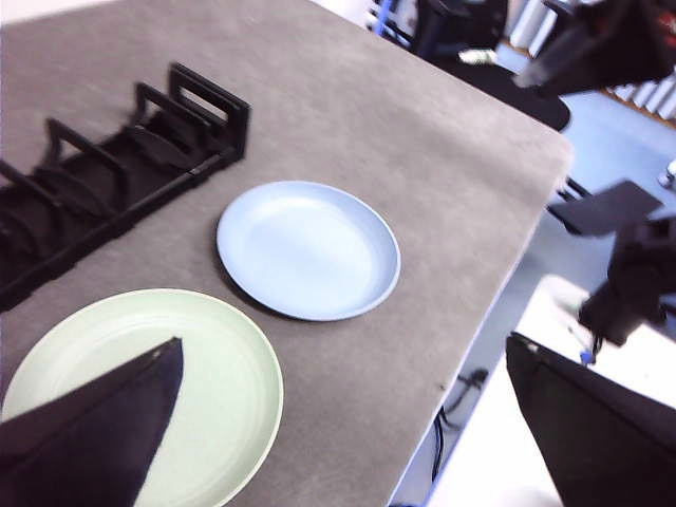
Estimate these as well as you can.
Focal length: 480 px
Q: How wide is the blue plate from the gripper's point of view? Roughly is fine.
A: About 20cm
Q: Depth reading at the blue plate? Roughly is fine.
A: About 54cm
